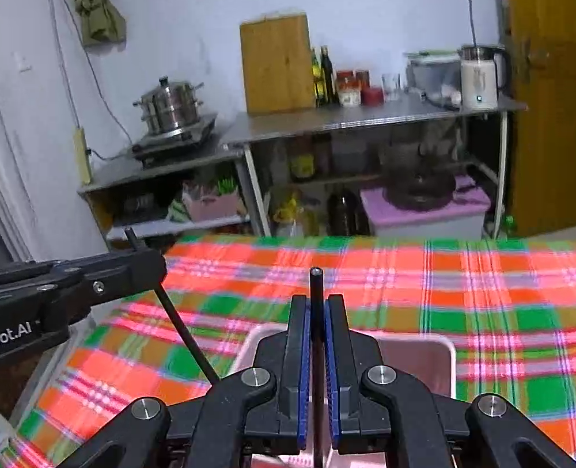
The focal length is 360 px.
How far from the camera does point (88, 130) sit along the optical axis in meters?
1.37

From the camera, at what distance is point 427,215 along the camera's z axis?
133.7 centimetres

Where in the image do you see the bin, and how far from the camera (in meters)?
(439, 357), 0.217 meters

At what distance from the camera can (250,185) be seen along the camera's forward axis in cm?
132.7

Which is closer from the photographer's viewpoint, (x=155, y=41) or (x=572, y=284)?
(x=572, y=284)

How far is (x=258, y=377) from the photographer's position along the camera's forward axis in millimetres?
81

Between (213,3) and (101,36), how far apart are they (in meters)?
0.57

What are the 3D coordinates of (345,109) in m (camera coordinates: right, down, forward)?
(0.235, -0.515, 1.389)

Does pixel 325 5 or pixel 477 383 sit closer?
pixel 477 383

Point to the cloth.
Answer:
(516, 327)

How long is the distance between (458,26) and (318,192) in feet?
3.59

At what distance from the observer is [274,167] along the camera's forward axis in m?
1.62

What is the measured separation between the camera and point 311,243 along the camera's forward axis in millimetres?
620

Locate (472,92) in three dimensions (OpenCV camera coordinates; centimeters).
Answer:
(68.2, -52.3, 111.7)

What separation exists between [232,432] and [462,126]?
1.75m

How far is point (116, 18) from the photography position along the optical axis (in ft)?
4.41

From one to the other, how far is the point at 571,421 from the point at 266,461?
289 mm

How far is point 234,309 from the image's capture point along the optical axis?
48.4cm

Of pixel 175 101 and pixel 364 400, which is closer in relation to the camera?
pixel 364 400
